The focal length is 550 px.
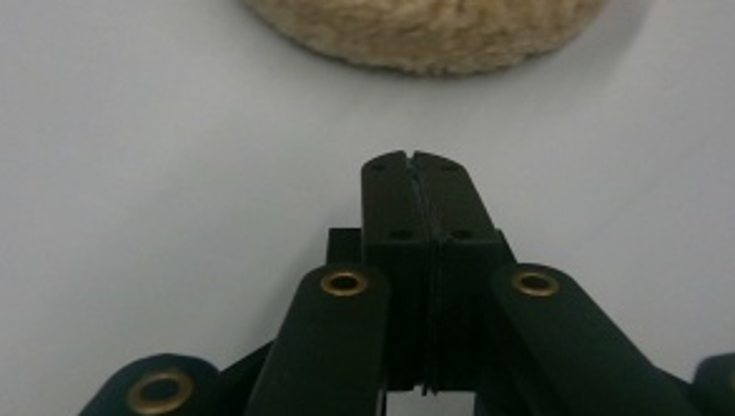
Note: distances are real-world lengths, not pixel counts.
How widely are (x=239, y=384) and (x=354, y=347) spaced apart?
0.015 metres

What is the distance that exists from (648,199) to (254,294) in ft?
0.324

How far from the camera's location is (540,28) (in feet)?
0.442

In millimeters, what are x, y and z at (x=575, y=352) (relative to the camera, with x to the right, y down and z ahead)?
(24, 17, 62)

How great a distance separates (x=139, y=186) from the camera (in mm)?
132

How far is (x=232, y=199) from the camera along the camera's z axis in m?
0.131

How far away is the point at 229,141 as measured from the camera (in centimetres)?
14.0

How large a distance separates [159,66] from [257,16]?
0.033 meters

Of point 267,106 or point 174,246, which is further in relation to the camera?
point 267,106

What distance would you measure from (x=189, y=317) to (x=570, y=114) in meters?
0.110

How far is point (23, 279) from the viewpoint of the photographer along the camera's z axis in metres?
0.119

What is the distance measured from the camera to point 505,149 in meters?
0.142

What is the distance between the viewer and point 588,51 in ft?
0.526

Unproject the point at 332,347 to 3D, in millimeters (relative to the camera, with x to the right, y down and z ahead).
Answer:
(-4, 16, 64)

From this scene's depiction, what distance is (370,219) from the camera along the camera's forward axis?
85 mm

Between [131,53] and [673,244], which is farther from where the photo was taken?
[131,53]

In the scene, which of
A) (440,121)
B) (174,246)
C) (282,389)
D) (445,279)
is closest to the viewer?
(282,389)

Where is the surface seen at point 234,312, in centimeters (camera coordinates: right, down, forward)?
(-2.9, 2.2, 11.7)

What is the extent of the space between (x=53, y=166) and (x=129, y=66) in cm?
3.5

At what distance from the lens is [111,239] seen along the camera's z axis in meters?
0.124

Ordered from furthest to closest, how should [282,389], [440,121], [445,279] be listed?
[440,121] > [445,279] > [282,389]

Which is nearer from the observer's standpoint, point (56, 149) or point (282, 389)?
point (282, 389)

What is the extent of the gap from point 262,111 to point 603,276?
0.309 ft
